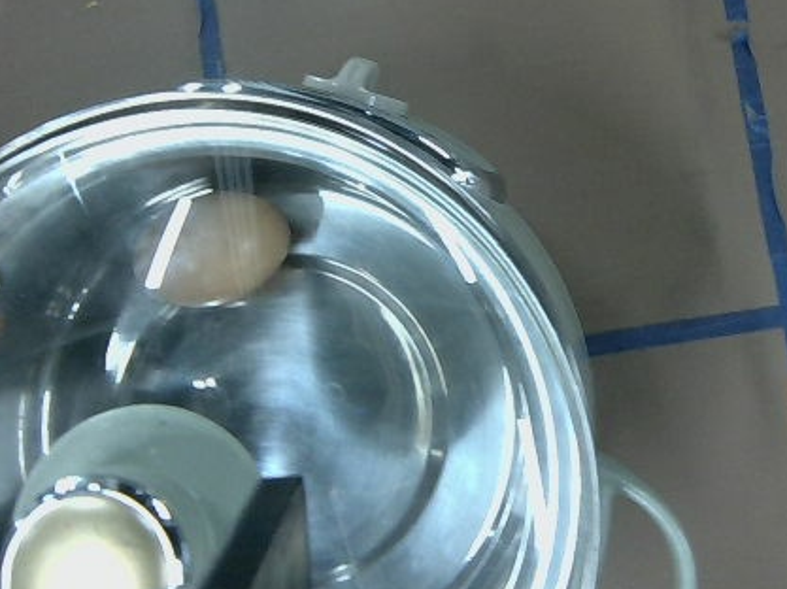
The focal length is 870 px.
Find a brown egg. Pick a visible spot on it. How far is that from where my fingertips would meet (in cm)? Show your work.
Where the fingertips would meet: at (568, 496), depth ~ 16.0 cm
Brown egg: at (216, 250), depth ~ 33.1 cm
Forward = object depth - fingertip depth = 33.1 - 16.0 = 17.1 cm
Right of the fingertips ~ -12.2 cm
Down from the fingertips ~ -2.9 cm
Total distance = sqrt(forward**2 + right**2 + down**2) = sqrt(17.1**2 + (-12.2)**2 + (-2.9)**2) = 21.2 cm
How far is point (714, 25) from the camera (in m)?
0.40
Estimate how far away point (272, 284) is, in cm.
34.7
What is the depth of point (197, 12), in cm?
40.6
